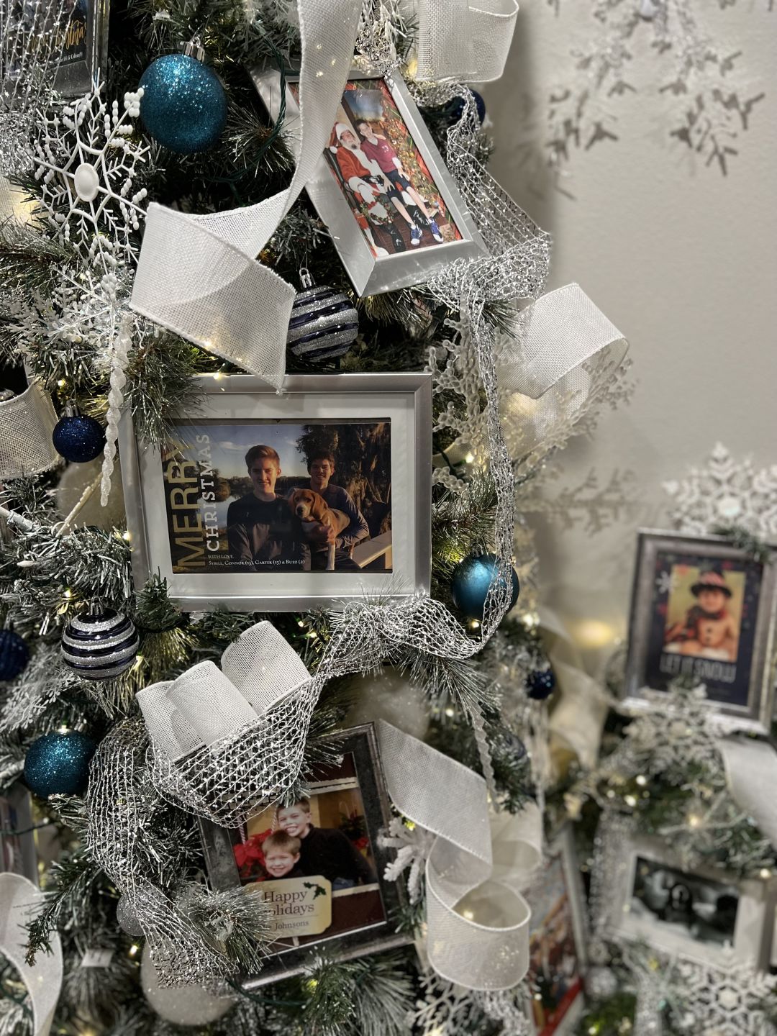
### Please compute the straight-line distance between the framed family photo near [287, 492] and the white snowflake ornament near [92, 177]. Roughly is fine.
About 28cm

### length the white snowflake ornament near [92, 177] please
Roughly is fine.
About 14cm

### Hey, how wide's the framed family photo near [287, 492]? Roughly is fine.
About 25cm

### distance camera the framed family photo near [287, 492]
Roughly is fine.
About 86cm

